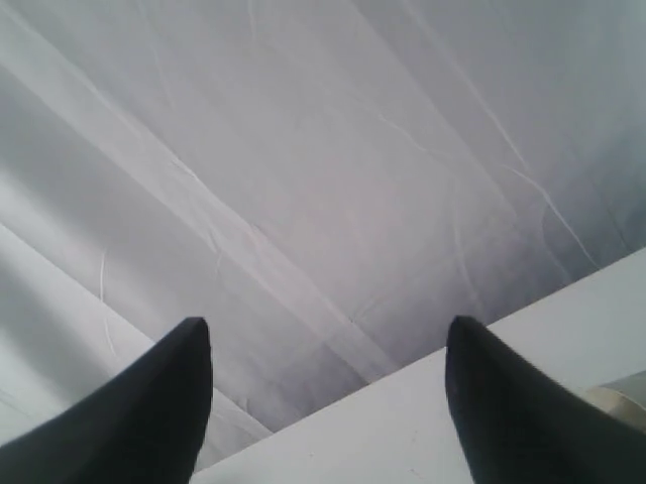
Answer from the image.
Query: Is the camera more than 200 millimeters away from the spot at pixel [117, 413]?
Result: No.
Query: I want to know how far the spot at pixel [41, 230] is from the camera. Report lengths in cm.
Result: 65.3 centimeters.
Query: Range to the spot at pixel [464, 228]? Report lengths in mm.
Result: 637 millimeters.
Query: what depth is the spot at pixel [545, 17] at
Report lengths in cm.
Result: 51.6 centimeters.
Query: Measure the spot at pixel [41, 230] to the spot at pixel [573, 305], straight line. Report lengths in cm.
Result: 67.3 centimeters.
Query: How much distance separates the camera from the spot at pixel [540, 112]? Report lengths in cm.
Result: 56.4 centimeters.
